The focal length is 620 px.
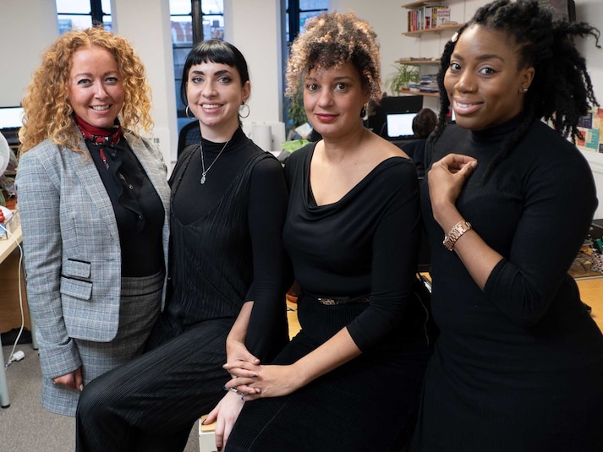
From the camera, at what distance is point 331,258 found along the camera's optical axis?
1493 millimetres

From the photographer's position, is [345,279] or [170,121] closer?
[345,279]

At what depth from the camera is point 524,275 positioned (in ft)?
3.84

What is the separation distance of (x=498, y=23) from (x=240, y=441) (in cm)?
105

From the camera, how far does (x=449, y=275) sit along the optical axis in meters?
1.32

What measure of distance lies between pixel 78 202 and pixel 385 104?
425 centimetres

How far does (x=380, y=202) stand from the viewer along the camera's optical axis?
57.0 inches

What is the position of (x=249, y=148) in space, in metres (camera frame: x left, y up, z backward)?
(0.15, 0.22, -1.75)

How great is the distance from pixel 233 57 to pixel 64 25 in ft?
21.6

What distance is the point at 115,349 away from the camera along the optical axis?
5.89 ft

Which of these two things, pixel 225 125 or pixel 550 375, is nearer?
pixel 550 375

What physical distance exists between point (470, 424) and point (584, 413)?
0.23m

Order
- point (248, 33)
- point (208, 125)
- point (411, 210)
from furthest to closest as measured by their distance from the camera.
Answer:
point (248, 33), point (208, 125), point (411, 210)

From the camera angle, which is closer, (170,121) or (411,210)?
(411,210)

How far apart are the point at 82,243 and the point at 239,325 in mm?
483

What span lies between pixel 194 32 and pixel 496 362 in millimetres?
6975

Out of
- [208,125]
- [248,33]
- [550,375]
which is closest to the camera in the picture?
[550,375]

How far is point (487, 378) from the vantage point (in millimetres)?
1270

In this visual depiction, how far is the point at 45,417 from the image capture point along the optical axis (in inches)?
117

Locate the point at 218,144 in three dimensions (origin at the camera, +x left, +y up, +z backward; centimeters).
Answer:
(23, 23, -174)

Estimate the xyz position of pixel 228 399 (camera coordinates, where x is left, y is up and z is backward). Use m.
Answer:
(0.18, -0.44, -1.56)

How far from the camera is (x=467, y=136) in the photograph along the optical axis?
139 centimetres

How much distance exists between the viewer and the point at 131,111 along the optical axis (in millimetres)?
1922
